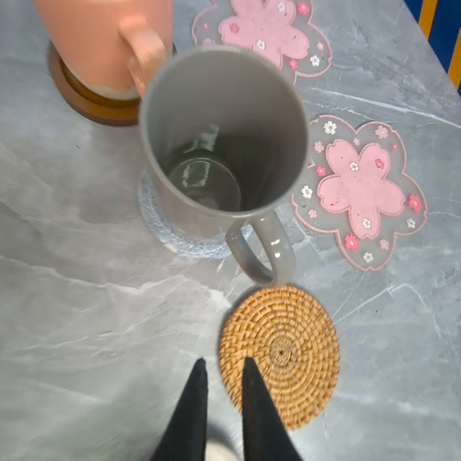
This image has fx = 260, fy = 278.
[request] What's the approach distance from the fingertips to the light-blue crochet coaster at (x=184, y=244) in inches? Leave out the unit.
[reply] 5.1
[request] For the hand to aim right at the peach mug at (x=101, y=40), up or down according to its camera?
[reply] up
[request] If the hand keeps moving straight where it points, how far until the fingertips are level with the brown wooden disc at (x=92, y=105) in inches? Leave out the unit.
[reply] 7.0
[request] Within 2 inches, is the end effector aimed at the rattan coaster at (x=281, y=355)?
[reply] no
[request] How far vertically does the brown wooden disc at (x=92, y=105) sit from the gripper's forward line, in the gripper's own frame in inches? Leave out the unit. Use signs: + is up.
[reply] 2.9
[request] How far sideways must you move the gripper to be aligned with the peach mug at (x=101, y=40) in inches? Leave out the unit. Use signs: + is right.
[reply] -2.9
